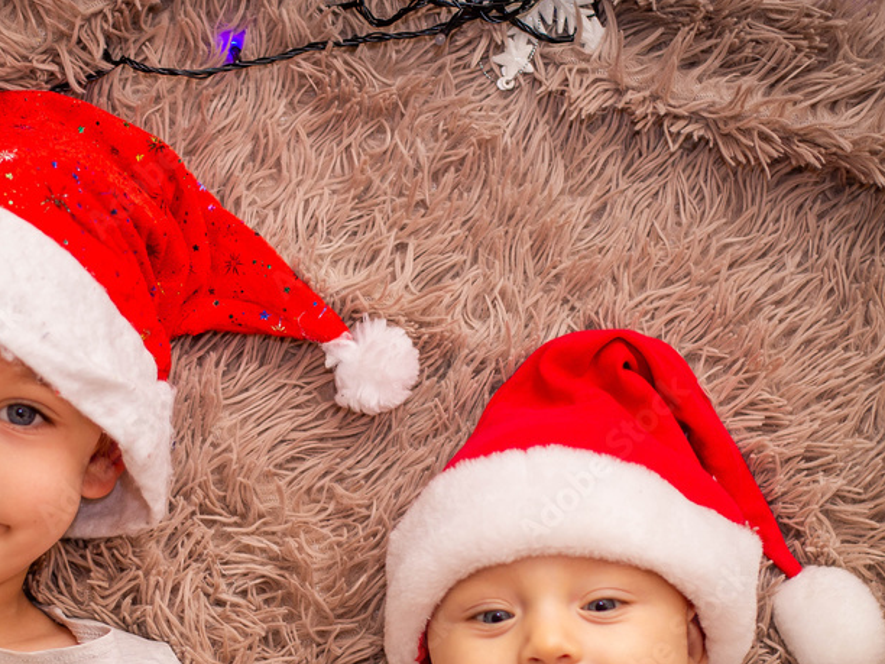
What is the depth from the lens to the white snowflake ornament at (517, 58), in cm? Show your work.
Edge pixels: (512, 27), (512, 88)
True size parallel to the image plane: about 2.9 cm
Apparent size = 88 - 27 = 61 px
Focal length: about 1560 px
Depth = focal length * true size / apparent size = 1560 * 2.9 / 61 = 74.2 cm
